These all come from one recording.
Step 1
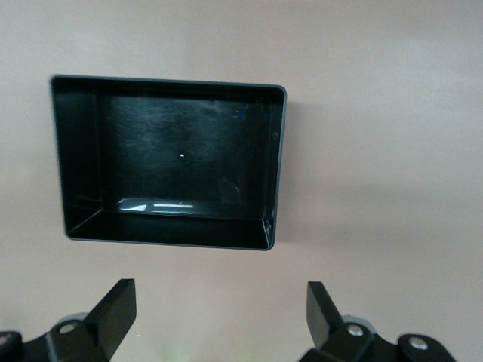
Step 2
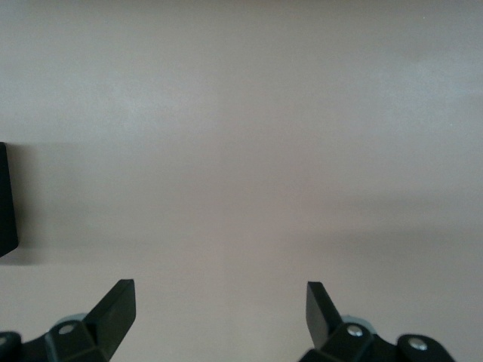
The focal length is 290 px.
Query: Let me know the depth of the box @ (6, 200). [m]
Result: 0.575 m
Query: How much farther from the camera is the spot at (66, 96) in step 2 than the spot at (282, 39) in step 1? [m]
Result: 0.092 m
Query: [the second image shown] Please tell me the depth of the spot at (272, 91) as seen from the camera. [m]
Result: 0.533 m
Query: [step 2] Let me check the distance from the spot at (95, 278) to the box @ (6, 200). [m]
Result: 0.234 m
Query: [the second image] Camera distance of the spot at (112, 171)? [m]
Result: 0.571 m
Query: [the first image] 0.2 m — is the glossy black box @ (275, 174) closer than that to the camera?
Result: no
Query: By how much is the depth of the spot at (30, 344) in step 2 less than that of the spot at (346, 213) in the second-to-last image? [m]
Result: 0.427 m
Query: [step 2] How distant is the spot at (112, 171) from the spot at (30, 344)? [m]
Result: 0.508 m
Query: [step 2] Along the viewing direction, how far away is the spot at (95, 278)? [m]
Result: 0.608 m
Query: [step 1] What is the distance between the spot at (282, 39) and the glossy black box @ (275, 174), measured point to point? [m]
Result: 0.216 m
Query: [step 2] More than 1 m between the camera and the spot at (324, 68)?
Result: no
